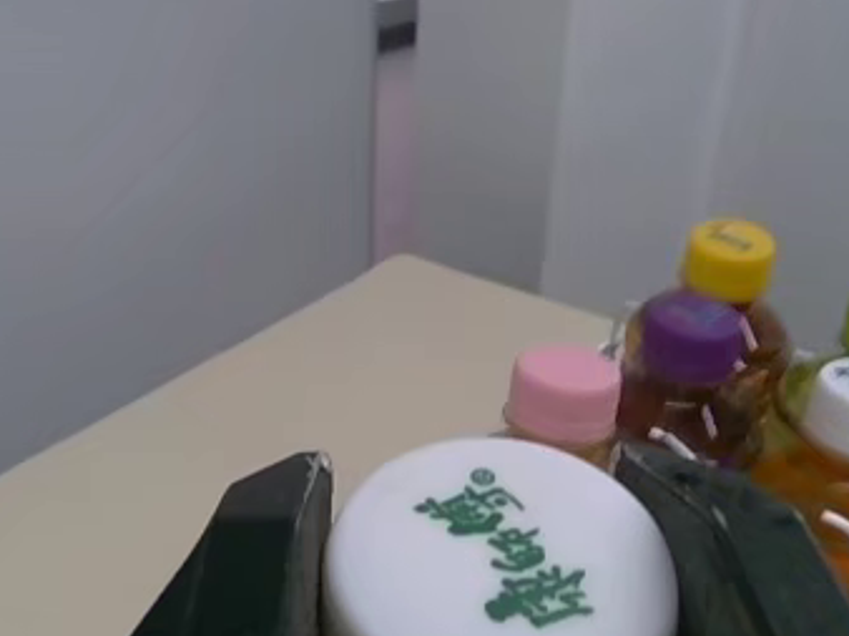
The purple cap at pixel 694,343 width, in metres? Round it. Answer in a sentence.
The breadth of the purple cap at pixel 694,343 is about 0.03 m.

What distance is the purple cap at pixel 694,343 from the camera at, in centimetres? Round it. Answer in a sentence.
The estimated depth of the purple cap at pixel 694,343 from the camera is 32 cm.

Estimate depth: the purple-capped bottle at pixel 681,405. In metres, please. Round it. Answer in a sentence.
The purple-capped bottle at pixel 681,405 lies at roughly 0.33 m from the camera.

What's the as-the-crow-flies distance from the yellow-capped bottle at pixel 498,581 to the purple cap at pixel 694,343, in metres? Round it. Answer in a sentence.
The purple cap at pixel 694,343 lies at a distance from the yellow-capped bottle at pixel 498,581 of about 0.26 m.

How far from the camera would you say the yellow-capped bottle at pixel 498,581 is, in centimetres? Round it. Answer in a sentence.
From the lens, the yellow-capped bottle at pixel 498,581 is about 8 cm away.

